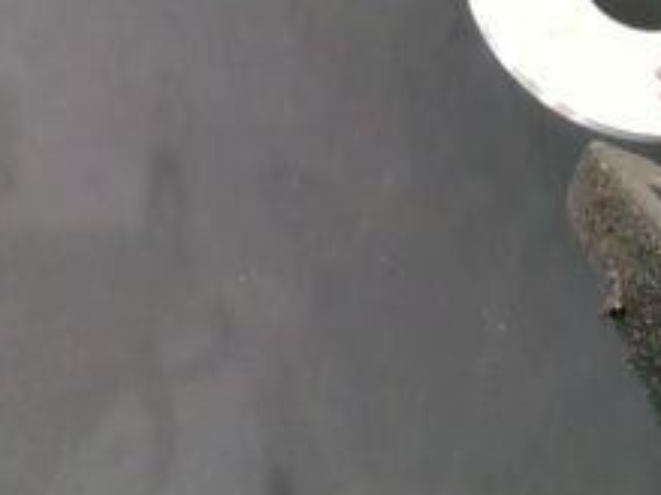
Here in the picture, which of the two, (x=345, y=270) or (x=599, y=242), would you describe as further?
(x=345, y=270)

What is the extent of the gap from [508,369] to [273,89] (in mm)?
129

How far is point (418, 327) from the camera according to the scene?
357mm

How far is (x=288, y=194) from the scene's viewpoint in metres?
0.359

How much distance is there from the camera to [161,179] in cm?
34.8

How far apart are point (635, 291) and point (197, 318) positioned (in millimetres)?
231

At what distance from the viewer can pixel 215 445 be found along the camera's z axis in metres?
0.328

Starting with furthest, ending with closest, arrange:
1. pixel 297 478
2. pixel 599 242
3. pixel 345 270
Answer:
pixel 345 270, pixel 297 478, pixel 599 242

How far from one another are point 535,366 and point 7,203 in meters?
0.192

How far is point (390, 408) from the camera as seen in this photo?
1.138 feet

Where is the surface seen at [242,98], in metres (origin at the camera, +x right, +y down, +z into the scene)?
(-0.033, -0.056, 0.365)

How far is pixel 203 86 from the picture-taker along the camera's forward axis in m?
0.362

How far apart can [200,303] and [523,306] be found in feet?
0.375

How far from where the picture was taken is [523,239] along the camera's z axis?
377 millimetres

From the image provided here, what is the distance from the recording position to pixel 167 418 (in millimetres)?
326

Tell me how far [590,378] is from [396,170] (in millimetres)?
97

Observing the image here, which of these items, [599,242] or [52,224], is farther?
[52,224]

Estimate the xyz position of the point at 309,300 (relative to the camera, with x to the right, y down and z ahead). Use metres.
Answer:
(-0.009, 0.018, 0.350)

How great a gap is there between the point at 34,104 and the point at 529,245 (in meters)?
0.186

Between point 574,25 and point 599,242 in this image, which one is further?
point 574,25

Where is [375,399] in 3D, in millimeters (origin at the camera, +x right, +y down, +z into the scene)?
(13, 51, 346)

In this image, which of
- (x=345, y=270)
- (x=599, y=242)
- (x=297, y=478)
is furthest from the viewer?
(x=345, y=270)

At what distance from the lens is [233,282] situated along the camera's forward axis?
0.345 m
